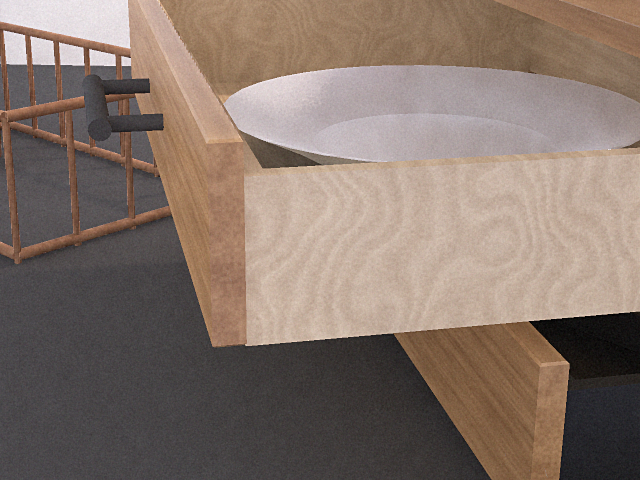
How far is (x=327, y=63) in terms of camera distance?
2.625 feet

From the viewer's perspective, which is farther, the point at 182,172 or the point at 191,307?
the point at 191,307

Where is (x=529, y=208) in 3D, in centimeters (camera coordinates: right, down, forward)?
(7.5, -1.1, 40.1)

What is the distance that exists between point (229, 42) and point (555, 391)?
1.412 feet

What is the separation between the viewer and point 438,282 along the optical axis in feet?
1.321

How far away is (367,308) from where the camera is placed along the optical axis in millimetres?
400

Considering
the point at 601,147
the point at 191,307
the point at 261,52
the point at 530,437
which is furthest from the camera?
the point at 261,52

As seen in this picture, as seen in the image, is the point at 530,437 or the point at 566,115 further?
the point at 566,115

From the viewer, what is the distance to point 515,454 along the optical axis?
0.453 m

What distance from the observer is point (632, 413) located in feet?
1.447

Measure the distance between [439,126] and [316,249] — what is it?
0.290 m

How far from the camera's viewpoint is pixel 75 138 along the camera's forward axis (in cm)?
107.3

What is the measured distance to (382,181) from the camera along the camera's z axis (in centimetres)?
38.5

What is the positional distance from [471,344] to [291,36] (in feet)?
1.176

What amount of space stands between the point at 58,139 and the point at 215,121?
2.257 ft

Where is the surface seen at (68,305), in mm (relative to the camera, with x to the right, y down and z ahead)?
(-156, 41, 698)

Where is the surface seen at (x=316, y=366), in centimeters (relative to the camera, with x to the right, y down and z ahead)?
(-0.2, 7.0, 62.1)

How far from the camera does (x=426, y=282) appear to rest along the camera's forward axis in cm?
40.2

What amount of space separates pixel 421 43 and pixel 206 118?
0.444m

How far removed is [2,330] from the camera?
26.09 inches

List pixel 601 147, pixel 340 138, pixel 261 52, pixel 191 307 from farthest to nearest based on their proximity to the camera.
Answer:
pixel 261 52
pixel 191 307
pixel 340 138
pixel 601 147

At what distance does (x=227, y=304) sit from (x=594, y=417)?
0.509 feet
